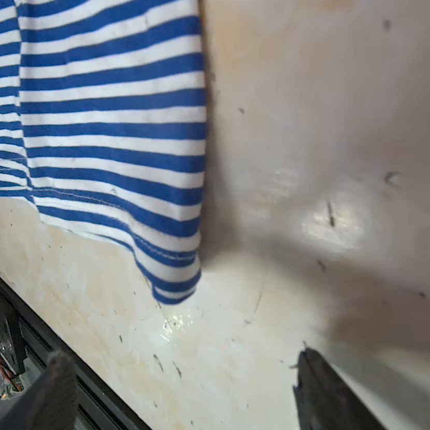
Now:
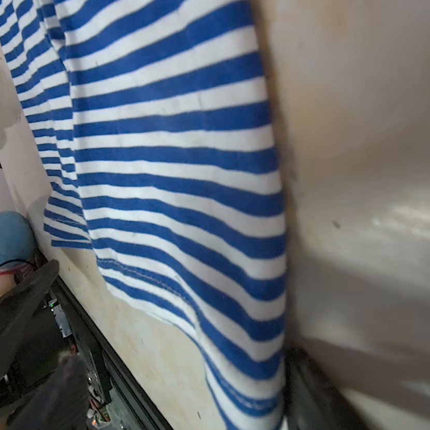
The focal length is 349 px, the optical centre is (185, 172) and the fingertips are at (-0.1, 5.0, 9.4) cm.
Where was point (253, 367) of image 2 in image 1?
[177, 227]
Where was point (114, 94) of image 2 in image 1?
[65, 26]
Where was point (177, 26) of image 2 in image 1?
out of view
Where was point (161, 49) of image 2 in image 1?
out of view
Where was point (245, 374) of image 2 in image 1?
[170, 235]
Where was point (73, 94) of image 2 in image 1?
[23, 26]
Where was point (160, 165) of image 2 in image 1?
[105, 87]
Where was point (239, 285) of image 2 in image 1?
[169, 170]
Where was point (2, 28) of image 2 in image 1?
out of view
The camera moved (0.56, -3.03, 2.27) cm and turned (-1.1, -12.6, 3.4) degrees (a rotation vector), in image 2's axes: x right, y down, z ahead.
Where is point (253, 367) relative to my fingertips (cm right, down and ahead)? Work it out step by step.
In image 1: (177, 227)
Lens distortion: small
Corrected for the turn = (177, 227) rotated by (1.1, 12.6, -3.4) degrees = (258, 219)
Disparity in y = 219 - 367 = -148 px
Pixels from centre = 219 - 172 = 47 px
Depth = (focal length × move down - pixels from centre × move ahead) / disparity = (349 × (-3.03) - 47 × 2.27) / (-148) = (-1057.47 - 106.69) / (-148) = -1164.16 / (-148) = 7.9 cm
Right of the camera ≈ 1.6 cm
Down from the camera ≈ 4.1 cm
From the fingertips = (right, down, depth) - fingertips = (1.6, 4.1, 7.9) - (-0.1, 5.0, 9.4) = (1.7, -0.9, -1.5) cm
Between the fingers? maybe
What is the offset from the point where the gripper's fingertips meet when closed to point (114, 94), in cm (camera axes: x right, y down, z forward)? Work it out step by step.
In image 1: (65, 26)
Lens distortion: small, but non-square pixels can throw off triangulation
Depth ≈ 11.7 cm
Right of the camera = (x - centre x) × depth / focal length = (114 - 185) × 11.7 / 349 = -2.4 cm
Down from the camera = (y - centre y) × depth / focal length = (94 - 172) × 11.7 / 349 = -2.6 cm
From the fingertips = (right, down, depth) - fingertips = (-2.4, -2.6, 11.7) - (-0.1, 5.0, 9.4) = (-2.3, -7.6, 2.3) cm
Between the fingers? no
